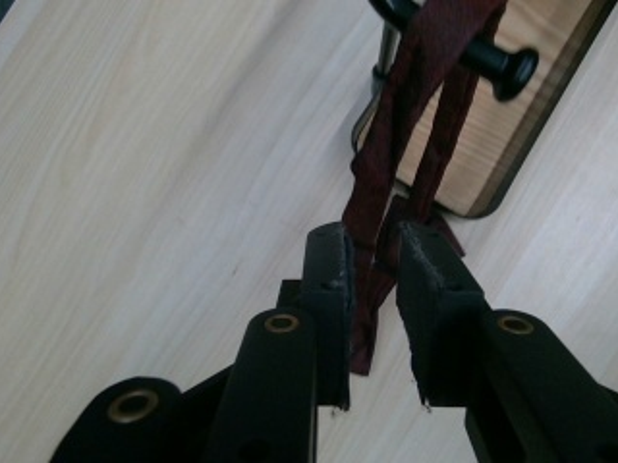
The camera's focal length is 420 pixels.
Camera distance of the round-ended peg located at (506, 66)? From the lens, the round-ended peg located at (506, 66) is about 9.1 centimetres away.
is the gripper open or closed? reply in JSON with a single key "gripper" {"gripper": "open"}
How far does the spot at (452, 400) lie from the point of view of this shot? The spot at (452, 400) lies at roughly 8.0 centimetres from the camera.
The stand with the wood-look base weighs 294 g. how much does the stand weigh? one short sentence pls The stand weighs 294 g.
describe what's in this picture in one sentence A black two-fingered gripper is over a pale wood-grain surface, near a dark red strip of fabric draped over a black peg on a stand with a wood-look base.
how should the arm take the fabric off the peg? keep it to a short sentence Pinch the fabric gently and slide it off past the knobbed end without tugging the stand.
